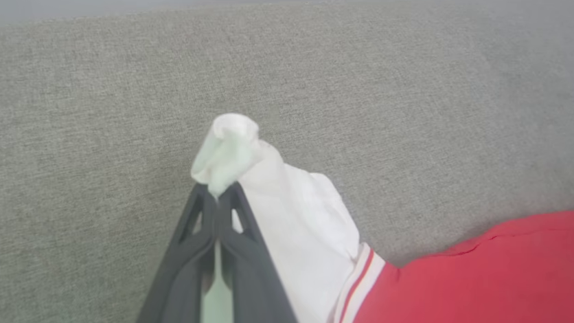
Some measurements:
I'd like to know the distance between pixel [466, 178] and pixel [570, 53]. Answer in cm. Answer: 29.0 centimetres.
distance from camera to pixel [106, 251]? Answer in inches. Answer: 6.2 inches.
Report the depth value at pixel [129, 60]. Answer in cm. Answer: 20.7 centimetres.
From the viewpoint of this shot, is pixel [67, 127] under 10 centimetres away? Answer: No.
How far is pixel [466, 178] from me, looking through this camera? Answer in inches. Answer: 10.7 inches.
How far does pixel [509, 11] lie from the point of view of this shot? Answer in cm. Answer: 41.7 centimetres.
